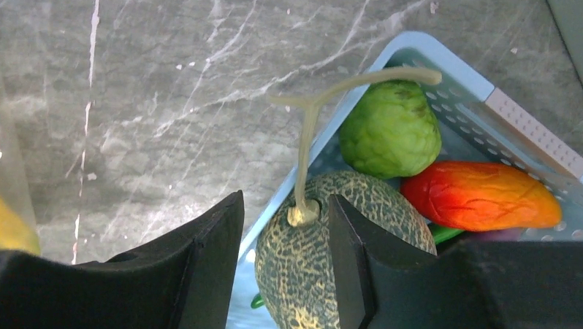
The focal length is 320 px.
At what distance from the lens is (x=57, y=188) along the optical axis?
277 millimetres

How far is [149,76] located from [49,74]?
0.265 feet

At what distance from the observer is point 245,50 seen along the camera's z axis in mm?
253

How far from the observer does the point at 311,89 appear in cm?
25.9

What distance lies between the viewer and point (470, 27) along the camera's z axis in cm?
24.8

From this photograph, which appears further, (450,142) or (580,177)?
(450,142)

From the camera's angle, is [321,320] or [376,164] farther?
[376,164]

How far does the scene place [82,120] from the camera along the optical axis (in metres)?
0.265

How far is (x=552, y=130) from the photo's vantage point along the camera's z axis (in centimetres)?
26.6

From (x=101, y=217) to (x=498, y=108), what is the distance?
1.036 feet

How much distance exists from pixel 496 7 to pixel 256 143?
222 millimetres

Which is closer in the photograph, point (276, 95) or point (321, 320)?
point (321, 320)

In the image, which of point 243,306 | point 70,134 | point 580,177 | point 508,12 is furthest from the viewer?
point 243,306

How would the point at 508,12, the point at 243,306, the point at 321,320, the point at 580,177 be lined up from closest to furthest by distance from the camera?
the point at 321,320
the point at 580,177
the point at 508,12
the point at 243,306

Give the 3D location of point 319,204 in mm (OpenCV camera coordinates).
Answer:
(17, 25, 194)

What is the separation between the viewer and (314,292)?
16.7cm

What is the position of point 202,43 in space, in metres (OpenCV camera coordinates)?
(-0.071, -0.097, 0.252)

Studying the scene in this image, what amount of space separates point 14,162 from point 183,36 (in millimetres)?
181

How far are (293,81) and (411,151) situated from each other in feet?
0.369

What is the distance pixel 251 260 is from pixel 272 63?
17.1 cm

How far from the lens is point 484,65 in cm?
25.4

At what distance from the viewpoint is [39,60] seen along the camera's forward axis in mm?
255

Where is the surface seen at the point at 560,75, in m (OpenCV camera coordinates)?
(0.225, -0.074, 0.256)
